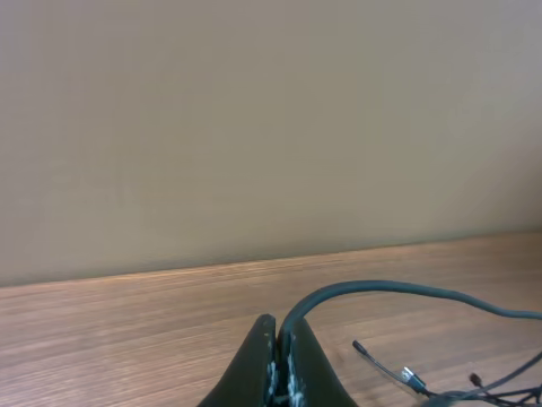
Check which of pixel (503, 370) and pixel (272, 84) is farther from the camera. pixel (503, 370)
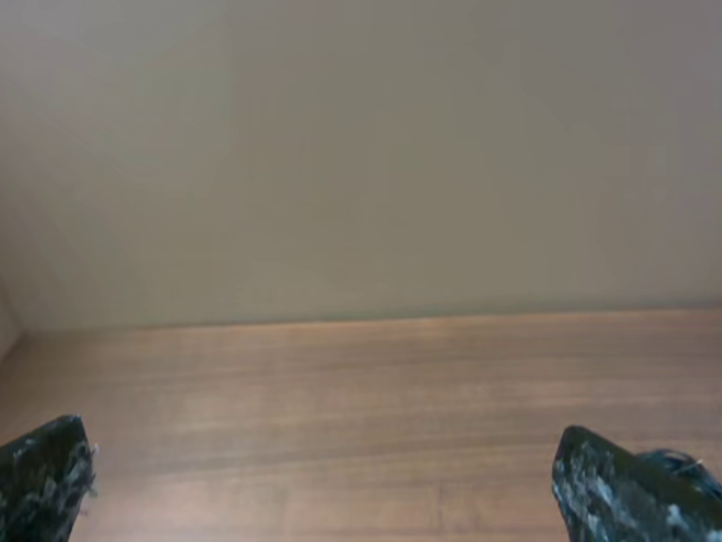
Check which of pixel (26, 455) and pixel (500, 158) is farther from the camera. pixel (500, 158)
